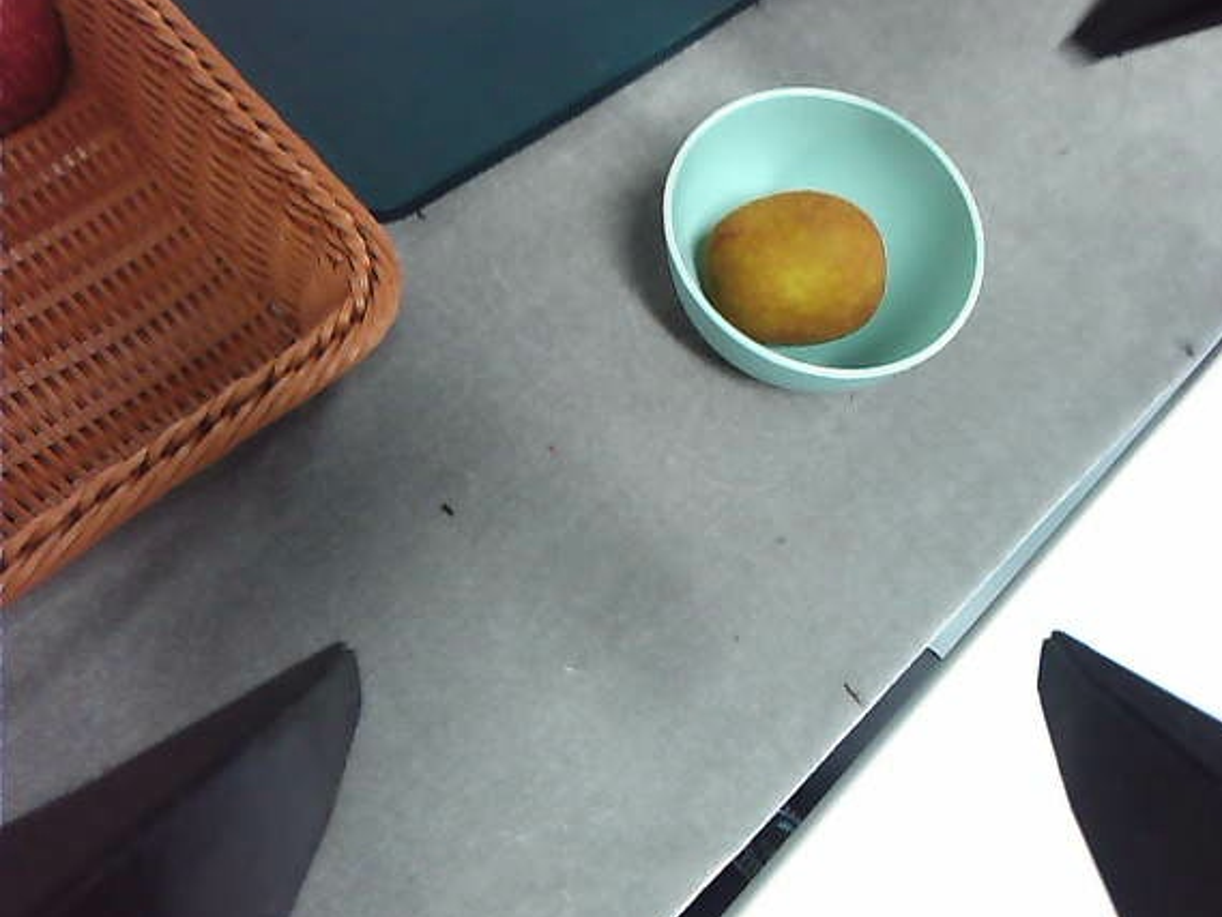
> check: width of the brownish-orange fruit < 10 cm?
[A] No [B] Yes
B
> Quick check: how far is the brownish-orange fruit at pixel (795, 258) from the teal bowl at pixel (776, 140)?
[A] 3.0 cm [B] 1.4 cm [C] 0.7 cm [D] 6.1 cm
D
